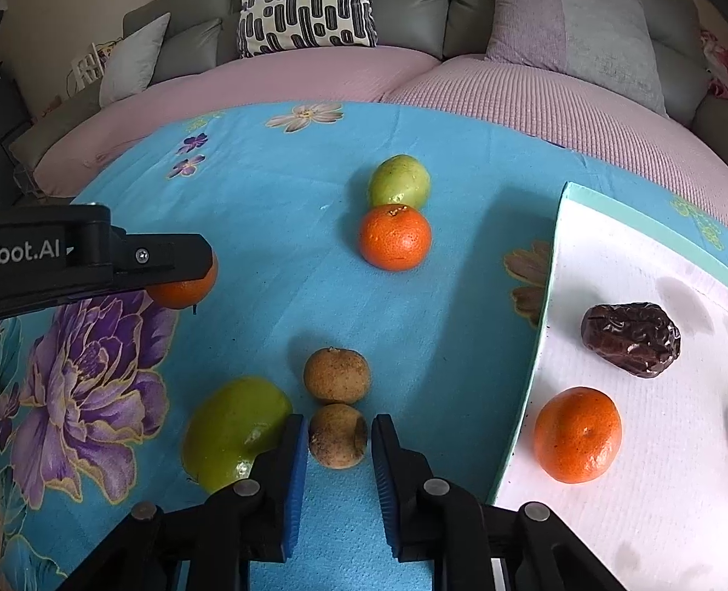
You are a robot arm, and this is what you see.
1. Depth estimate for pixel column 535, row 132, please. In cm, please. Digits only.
31.7
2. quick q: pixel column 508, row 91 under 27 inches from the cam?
yes
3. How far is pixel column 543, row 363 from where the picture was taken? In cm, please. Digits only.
13.6
